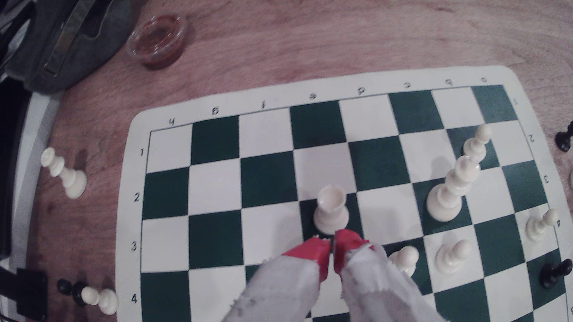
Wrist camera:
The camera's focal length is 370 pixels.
The depth of point (479, 136) is 227 millimeters.
In this image, the depth of point (286, 193) is roughly 243 millimeters.
The distance between the lens and point (109, 255) is 230 millimeters.
Out of point (556, 225) and point (390, 41), the one further from the camera is point (390, 41).
In this image, the depth of point (413, 57) is roughly 295 millimeters.
